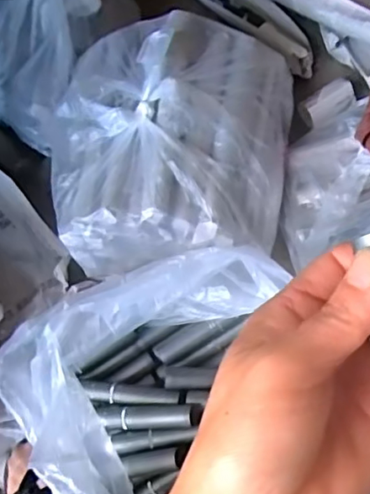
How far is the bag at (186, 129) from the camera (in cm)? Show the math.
Edges: (172, 10), (171, 256)
Physical size ~ 30.0 cm
Size in the image = sqrt((172 - 171)**2 + (256 - 10)**2) = 246 px
Focal length ~ 560 px
Distance = focal length * physical size / size in the image = 560 * 30.0 / 246 = 68.3 cm
